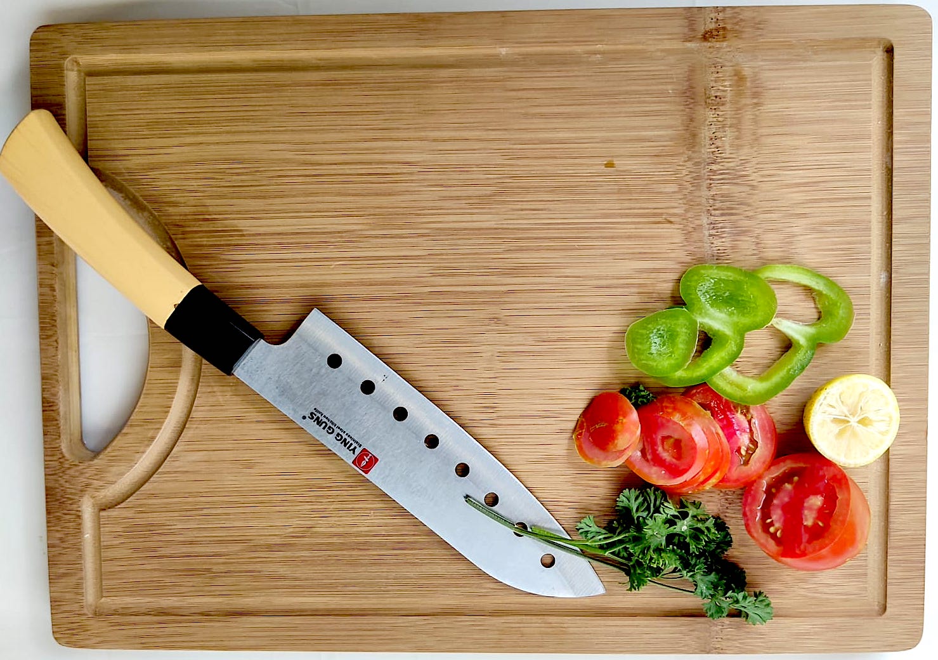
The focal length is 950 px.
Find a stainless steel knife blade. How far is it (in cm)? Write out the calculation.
Location: (412, 454)
Edges: (260, 341), (595, 594)
Size in the image = √((595 - 260)² + (594 - 341)²) = 420 px
Actual size ≈ 17.9 cm
Distance = focal length · actual size / size in the image = 950 · 17.9 / 420 = 40.5 cm
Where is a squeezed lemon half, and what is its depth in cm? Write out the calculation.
Location: (853, 420)
Edges: (812, 443), (894, 395)
Size in the image = √((894 - 812)² + (443 - 395)²) = 95 px
Actual size ≈ 3.9 cm
Distance = focal length · actual size / size in the image = 950 · 3.9 / 95 = 39.0 cm
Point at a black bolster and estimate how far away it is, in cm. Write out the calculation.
Location: (211, 329)
Edges: (176, 305), (245, 352)
Size in the image = √((245 - 176)² + (352 - 305)²) = 83 px
Actual size ≈ 3.4 cm
Distance = focal length · actual size / size in the image = 950 · 3.4 / 83 = 38.9 cm
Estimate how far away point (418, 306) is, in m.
0.412
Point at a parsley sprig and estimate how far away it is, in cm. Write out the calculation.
Location: (660, 549)
Edges: (466, 495), (770, 603)
Size in the image = √((770 - 466)² + (603 - 495)²) = 323 px
Actual size ≈ 13.4 cm
Distance = focal length · actual size / size in the image = 950 · 13.4 / 323 = 39.4 cm
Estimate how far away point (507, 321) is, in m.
0.412
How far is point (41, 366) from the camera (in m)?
0.418
